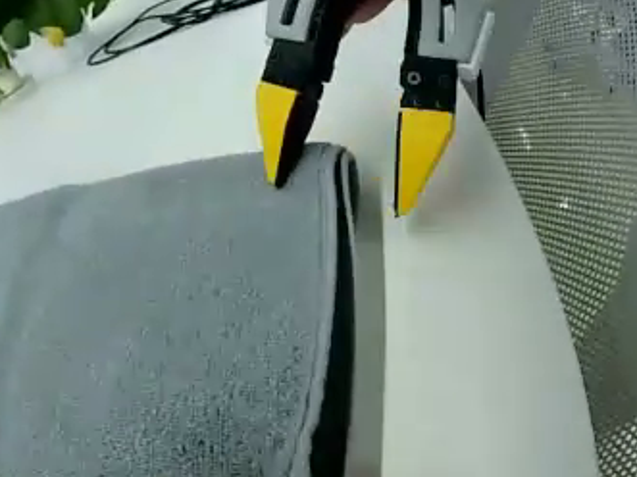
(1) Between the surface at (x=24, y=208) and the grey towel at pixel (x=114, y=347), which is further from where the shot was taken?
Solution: the surface at (x=24, y=208)
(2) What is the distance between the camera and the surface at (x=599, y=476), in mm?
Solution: 100 mm
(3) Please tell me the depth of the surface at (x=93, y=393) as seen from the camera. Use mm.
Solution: 132 mm
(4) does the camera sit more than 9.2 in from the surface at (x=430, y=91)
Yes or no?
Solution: no
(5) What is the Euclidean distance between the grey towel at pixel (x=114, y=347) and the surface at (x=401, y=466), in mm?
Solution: 118 mm
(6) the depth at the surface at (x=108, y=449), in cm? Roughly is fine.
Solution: 12 cm
